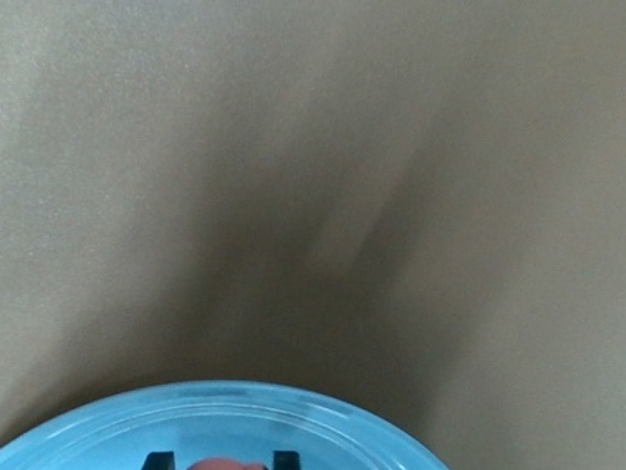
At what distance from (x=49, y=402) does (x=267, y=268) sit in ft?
0.26

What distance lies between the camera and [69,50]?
0.15 m

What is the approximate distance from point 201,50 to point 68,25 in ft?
0.12

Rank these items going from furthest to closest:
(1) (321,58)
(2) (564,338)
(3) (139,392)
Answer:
(2) (564,338) → (1) (321,58) → (3) (139,392)

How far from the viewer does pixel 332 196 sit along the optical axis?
0.18m

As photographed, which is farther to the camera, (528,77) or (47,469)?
(528,77)

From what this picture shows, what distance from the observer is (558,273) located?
0.20 metres

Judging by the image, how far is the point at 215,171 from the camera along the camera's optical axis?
16.8 cm

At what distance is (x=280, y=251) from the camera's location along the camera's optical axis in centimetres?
17.6

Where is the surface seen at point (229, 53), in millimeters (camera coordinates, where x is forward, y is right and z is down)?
(163, -24, -51)

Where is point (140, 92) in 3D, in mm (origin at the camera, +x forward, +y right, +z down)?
(159, -49, -40)

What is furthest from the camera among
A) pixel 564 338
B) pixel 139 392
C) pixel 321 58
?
pixel 564 338

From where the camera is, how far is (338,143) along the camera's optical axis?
175 millimetres

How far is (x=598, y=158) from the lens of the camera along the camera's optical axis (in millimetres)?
196

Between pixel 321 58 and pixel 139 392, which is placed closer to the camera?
pixel 139 392

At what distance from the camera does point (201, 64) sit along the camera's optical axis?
16.2 centimetres

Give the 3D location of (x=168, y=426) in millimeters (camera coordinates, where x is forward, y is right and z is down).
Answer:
(169, -44, 59)

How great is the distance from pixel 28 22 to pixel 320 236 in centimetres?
10.2

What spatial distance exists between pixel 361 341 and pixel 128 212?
0.277 feet

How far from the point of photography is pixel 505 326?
0.20 metres
